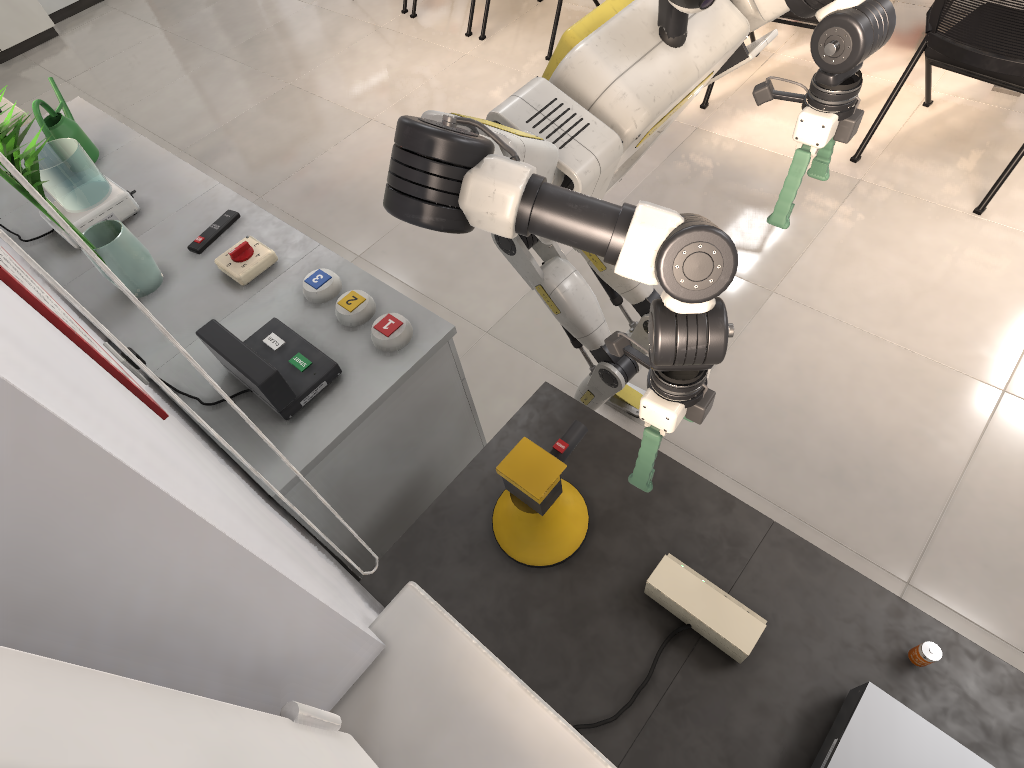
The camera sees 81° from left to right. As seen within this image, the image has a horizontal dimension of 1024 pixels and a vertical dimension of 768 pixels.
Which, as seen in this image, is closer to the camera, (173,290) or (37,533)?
(37,533)

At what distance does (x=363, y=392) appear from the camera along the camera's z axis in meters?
1.29

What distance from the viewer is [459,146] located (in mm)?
575

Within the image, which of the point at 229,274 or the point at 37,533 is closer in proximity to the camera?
the point at 37,533

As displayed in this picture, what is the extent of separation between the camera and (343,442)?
49.63 inches

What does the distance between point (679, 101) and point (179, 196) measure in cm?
150.6

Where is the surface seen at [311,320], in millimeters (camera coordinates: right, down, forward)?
(-482, -153, 1430)

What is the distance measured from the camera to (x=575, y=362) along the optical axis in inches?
88.73

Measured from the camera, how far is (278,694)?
1.494 feet

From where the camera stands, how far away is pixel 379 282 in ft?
4.84

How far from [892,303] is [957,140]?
1099 millimetres

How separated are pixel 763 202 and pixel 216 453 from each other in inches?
94.55

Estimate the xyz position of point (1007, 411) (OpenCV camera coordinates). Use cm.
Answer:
(160.4, 8.9, 192.7)

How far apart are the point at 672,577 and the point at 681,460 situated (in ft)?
3.60

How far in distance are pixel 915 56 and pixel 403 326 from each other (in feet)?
8.22

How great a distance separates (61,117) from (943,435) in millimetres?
3016

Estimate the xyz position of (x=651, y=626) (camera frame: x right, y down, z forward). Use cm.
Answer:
(22.2, 38.6, 94.9)

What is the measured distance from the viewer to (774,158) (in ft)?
9.11

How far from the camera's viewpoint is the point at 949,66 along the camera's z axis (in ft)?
8.21

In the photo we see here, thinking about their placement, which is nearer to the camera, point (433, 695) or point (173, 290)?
point (433, 695)

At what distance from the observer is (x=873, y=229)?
8.034 feet

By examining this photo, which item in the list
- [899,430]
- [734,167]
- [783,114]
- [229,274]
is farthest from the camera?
[783,114]

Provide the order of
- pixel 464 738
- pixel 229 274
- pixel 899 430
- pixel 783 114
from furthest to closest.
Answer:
pixel 783 114 > pixel 899 430 > pixel 229 274 > pixel 464 738
